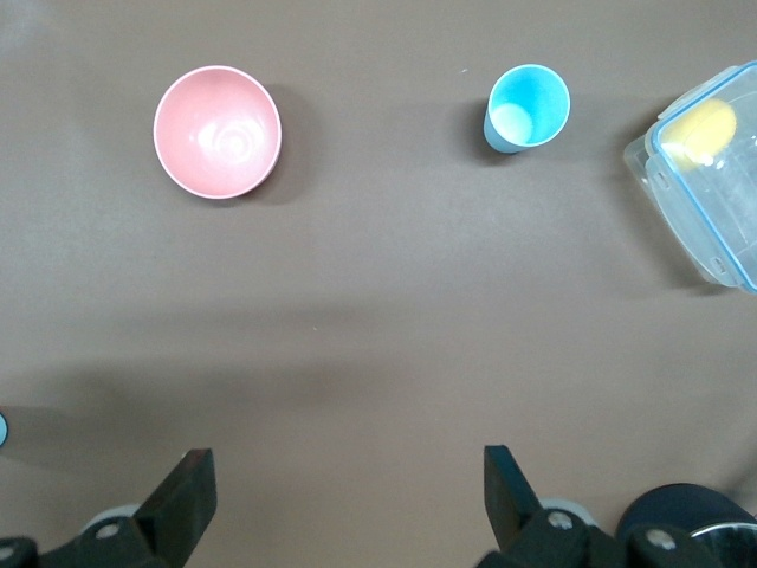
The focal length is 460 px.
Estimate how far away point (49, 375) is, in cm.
55.4
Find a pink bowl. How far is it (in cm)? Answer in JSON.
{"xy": [219, 129], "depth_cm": 50.6}
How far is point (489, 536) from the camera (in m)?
0.550
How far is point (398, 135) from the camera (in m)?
0.516
